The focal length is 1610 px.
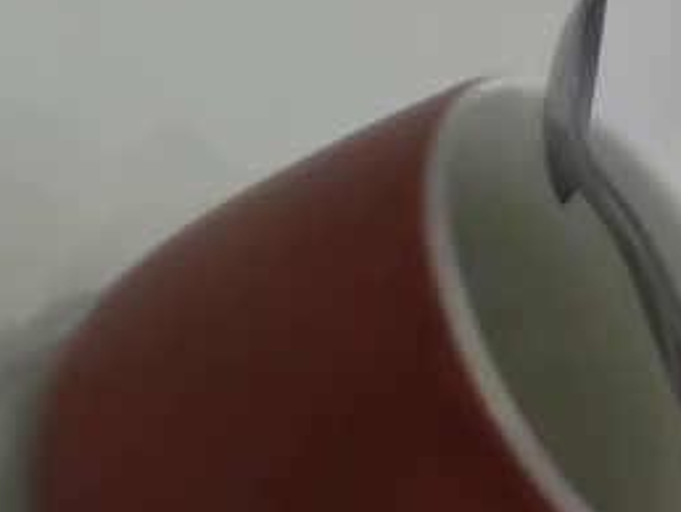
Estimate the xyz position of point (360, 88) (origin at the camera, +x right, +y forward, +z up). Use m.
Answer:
(0.004, 0.377, 0.039)

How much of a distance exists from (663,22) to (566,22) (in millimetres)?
68

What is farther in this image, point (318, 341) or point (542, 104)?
point (542, 104)

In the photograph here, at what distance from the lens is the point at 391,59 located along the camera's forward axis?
394 millimetres

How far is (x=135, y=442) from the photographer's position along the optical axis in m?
0.22

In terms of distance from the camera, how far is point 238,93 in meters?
0.34

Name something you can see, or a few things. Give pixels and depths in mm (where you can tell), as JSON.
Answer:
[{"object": "spoon", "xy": [642, 259]}, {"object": "red cup", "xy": [318, 468], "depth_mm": 200}]

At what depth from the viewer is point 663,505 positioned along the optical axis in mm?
223

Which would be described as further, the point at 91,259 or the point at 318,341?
the point at 91,259

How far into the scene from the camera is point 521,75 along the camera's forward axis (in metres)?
0.44

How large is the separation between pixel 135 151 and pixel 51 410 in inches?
3.25

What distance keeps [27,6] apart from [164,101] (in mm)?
34

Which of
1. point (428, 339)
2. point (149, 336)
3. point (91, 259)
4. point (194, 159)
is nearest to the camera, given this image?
point (428, 339)

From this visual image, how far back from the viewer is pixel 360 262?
20.1 cm

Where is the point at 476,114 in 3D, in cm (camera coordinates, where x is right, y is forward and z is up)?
(1.9, 22.7, 1.9)

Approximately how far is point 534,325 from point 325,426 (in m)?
0.05

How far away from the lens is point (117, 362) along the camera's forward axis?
0.730 ft

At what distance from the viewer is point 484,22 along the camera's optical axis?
0.44 metres
